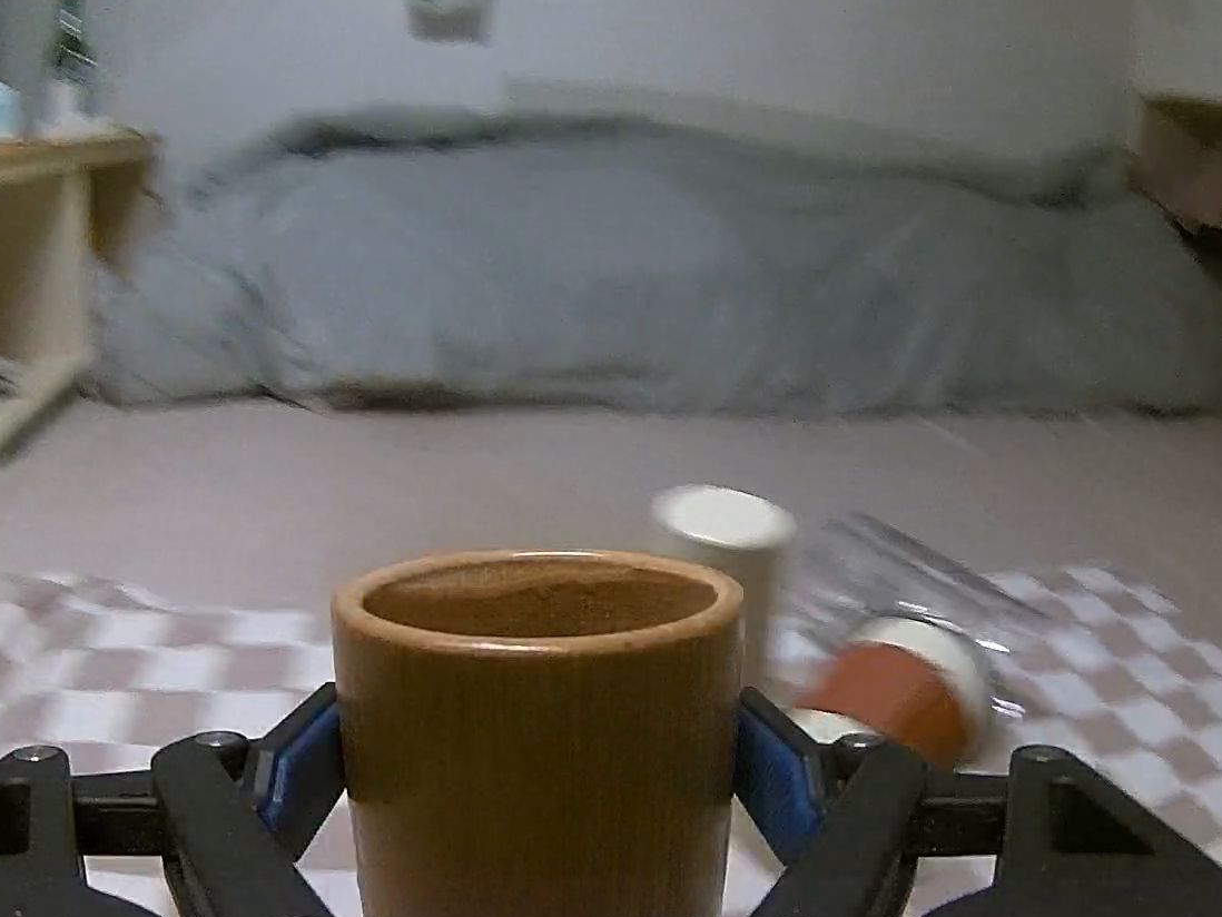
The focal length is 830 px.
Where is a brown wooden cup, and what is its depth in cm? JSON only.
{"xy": [539, 730], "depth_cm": 10.0}
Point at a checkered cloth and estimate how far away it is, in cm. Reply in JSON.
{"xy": [77, 697], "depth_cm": 34.5}
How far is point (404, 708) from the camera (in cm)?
10.4
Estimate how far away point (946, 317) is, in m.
1.067
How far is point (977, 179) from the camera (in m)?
1.268
